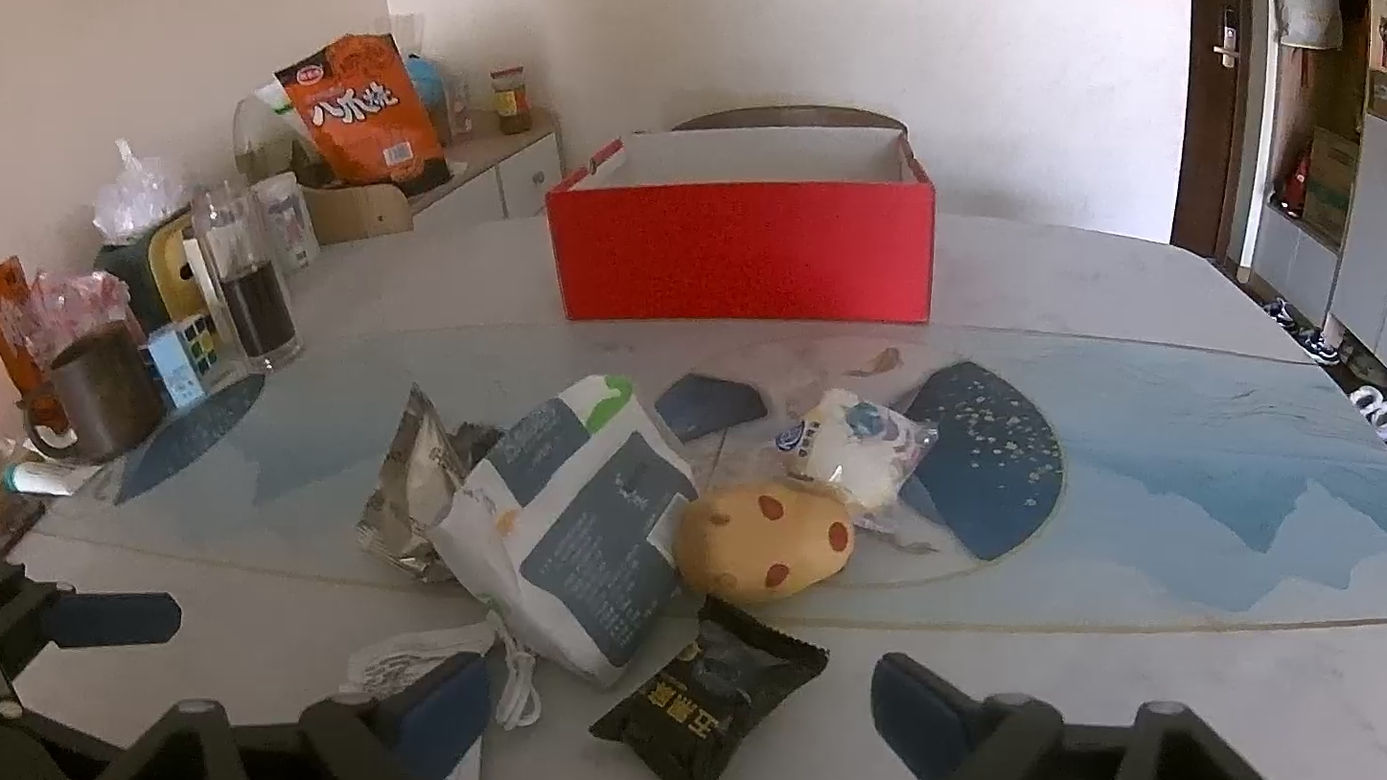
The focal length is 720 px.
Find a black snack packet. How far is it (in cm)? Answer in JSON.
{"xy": [710, 706], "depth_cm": 23.3}
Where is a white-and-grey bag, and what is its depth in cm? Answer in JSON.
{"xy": [576, 531], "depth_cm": 27.5}
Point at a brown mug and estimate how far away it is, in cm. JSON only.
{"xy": [101, 398], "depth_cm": 44.4}
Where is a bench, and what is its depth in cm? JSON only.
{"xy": [1133, 684], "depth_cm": 24.5}
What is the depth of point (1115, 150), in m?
1.097
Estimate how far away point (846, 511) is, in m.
0.296
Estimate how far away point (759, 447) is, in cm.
39.1
